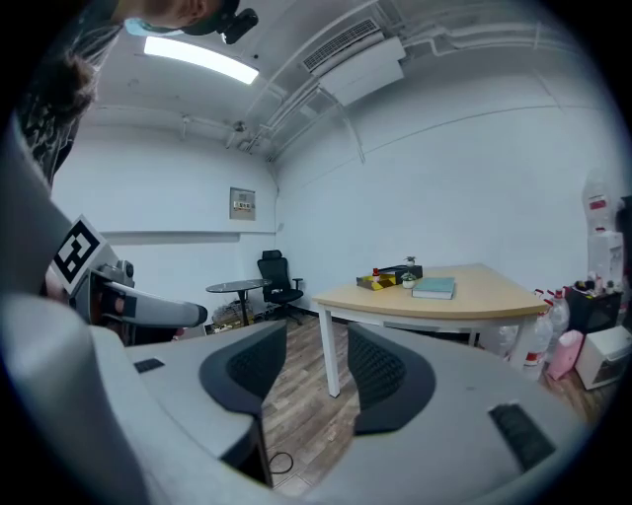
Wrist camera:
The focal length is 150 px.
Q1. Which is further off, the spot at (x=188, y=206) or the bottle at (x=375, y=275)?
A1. the spot at (x=188, y=206)

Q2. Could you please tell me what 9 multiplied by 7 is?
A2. 9 multiplied by 7 is 63.

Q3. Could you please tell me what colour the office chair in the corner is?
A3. The office chair is black.

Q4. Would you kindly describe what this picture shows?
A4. A wide-angle view from a gripper shows a room with pale walls, a wooden-topped table holding a few small items, an office chair by a small round table, and bottles gathered on the right.

